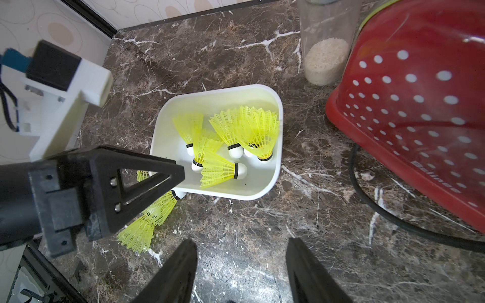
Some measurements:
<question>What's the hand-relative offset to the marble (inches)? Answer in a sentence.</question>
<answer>It's 0.7 inches left, 4.3 inches up and 14.7 inches forward.</answer>
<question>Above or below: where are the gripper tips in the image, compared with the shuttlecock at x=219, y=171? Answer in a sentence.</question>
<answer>In the image, the gripper tips are below the shuttlecock at x=219, y=171.</answer>
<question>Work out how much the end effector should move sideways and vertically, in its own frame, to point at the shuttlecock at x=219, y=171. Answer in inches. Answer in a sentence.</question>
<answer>In the end effector's frame, pointing the fingers straight at the shuttlecock at x=219, y=171 calls for a shift of 1.5 inches left and 2.8 inches down.</answer>
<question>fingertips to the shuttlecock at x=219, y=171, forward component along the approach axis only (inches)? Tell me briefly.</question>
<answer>7.1 inches more.</answer>
